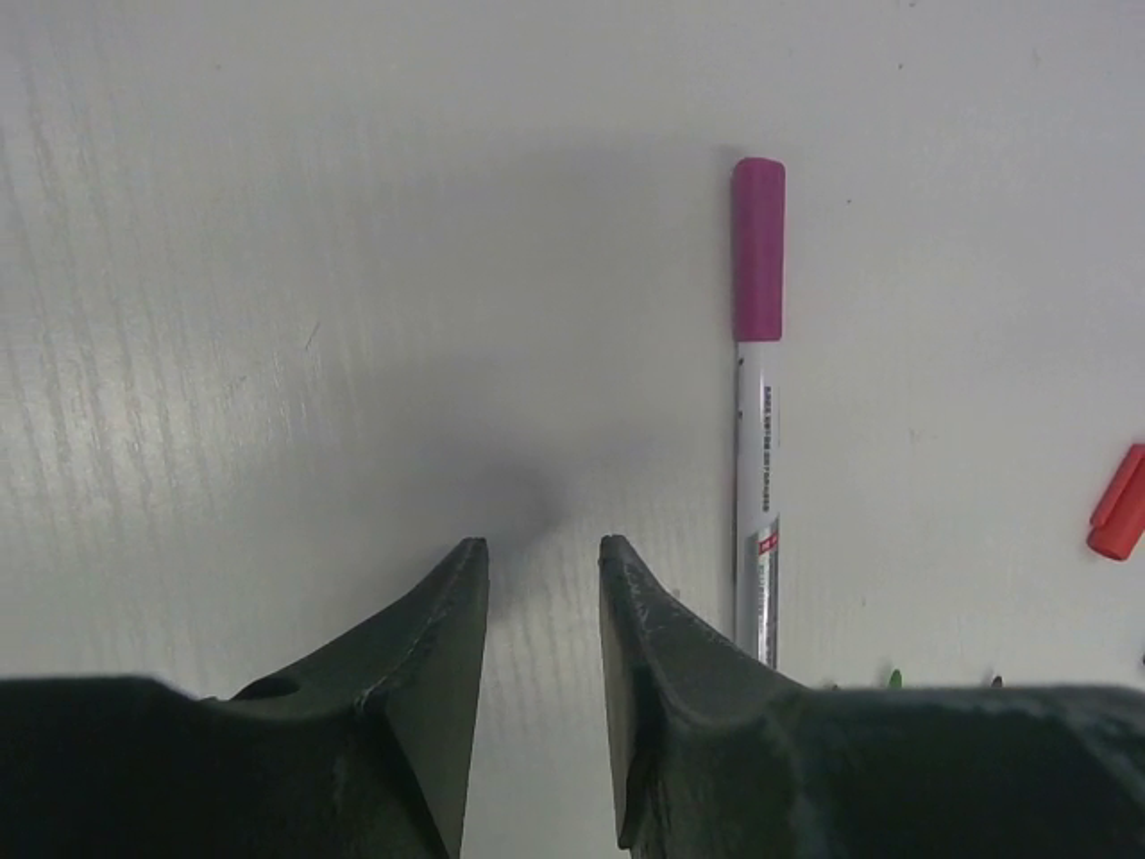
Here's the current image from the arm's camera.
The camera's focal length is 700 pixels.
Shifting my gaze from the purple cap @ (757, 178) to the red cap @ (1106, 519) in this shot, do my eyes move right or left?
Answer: right
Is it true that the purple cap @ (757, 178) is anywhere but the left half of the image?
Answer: yes
